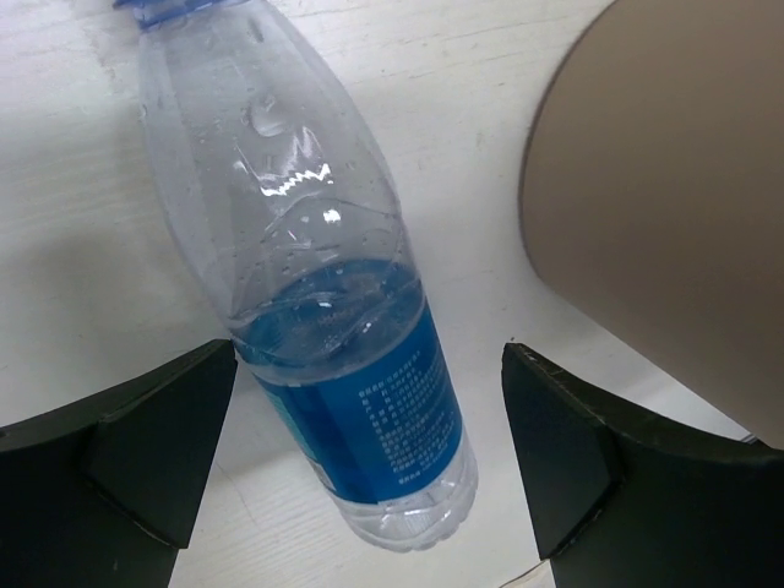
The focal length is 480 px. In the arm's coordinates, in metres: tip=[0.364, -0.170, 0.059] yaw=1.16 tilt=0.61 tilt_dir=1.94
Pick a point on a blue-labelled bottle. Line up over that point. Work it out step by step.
Blue-labelled bottle: at (276, 189)
Going straight down, the gripper lands at: (365, 352)
Offset right in the image ≈ -0.018 m
Offset up in the image ≈ 0.050 m
Image right, in the arm's axes = (cos(yaw), sin(yaw)) = (cos(1.16), sin(1.16)) = (0.399, 0.917)
Image up, in the arm's axes = (-sin(yaw), cos(yaw)) = (-0.917, 0.399)
Move = offset right * image right + offset up * image up = -0.018 * (0.399, 0.917) + 0.050 * (-0.917, 0.399) = (-0.053, 0.003) m
New position = tip + move = (0.364, -0.170) + (-0.053, 0.003) = (0.311, -0.167) m
Length of the move = sqrt((-0.053)^2 + 0.003^2) = 0.053 m
Already lined up (within 0.02 m)? 0.053 >= 0.02, so no
